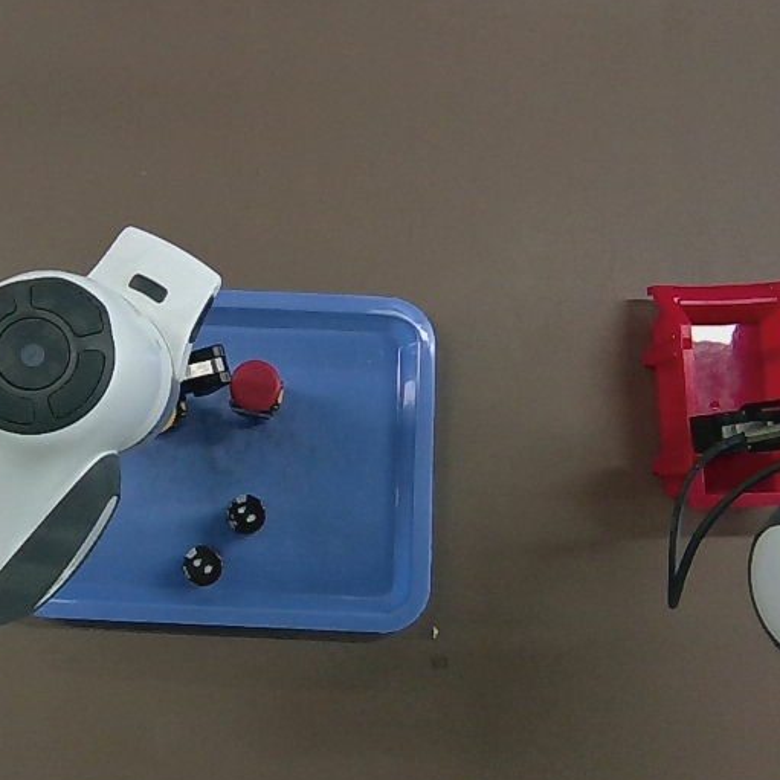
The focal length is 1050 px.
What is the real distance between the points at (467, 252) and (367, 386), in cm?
14.3
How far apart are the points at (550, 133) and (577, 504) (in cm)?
31.3
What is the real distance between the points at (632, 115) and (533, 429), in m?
0.28
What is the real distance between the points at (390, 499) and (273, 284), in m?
0.20
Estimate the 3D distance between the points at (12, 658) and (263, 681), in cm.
20.1
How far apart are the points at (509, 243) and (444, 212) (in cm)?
5.9
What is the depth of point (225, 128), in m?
0.89
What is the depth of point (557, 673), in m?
0.84
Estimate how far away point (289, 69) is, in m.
0.89
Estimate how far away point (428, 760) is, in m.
0.82
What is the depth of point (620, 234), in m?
0.88
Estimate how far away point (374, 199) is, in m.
0.88
